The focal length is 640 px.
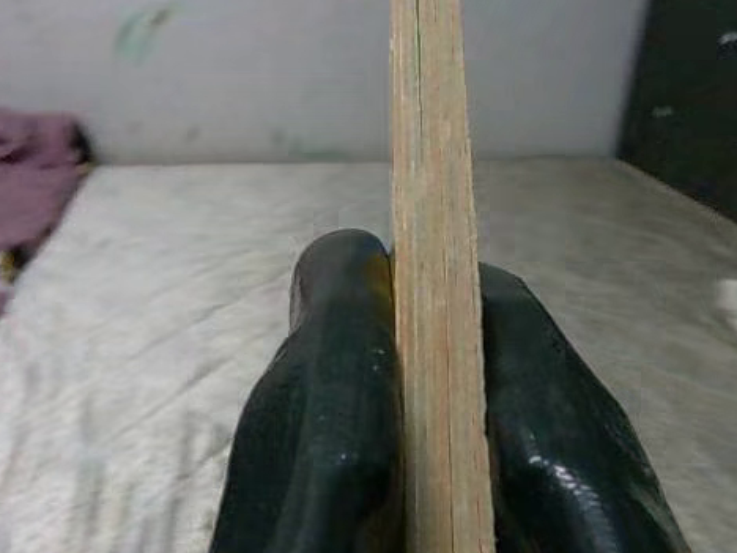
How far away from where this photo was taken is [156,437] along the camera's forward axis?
67.4 cm

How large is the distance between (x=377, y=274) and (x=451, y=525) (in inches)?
1.22

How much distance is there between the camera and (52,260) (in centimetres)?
98.7

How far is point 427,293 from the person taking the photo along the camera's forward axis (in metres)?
0.07

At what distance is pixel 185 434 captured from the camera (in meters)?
0.68

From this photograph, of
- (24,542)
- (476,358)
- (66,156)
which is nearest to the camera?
(476,358)

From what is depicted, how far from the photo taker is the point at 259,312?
2.904 ft

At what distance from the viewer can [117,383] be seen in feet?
2.44

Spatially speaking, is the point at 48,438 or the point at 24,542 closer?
the point at 24,542

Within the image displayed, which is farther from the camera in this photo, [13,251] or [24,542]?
[13,251]

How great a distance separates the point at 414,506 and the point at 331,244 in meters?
0.04

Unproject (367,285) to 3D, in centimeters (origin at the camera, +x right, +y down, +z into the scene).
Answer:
(0.0, 0.1, 7.9)

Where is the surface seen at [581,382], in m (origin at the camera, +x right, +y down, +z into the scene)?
(0.022, 0.011, 0.067)

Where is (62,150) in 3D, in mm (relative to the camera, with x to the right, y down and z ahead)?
(-594, -245, 1225)

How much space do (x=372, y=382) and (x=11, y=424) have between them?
732mm

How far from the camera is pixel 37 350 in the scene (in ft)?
2.59

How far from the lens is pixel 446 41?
8.0 cm

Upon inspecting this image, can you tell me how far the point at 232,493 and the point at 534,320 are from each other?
3.8 centimetres

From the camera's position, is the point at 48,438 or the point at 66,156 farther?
the point at 66,156

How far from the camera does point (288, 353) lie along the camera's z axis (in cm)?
7.3

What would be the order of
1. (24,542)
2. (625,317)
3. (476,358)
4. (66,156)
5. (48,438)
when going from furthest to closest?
(66,156) → (625,317) → (48,438) → (24,542) → (476,358)

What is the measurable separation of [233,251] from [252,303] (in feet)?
0.56

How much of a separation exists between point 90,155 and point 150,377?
78.7cm
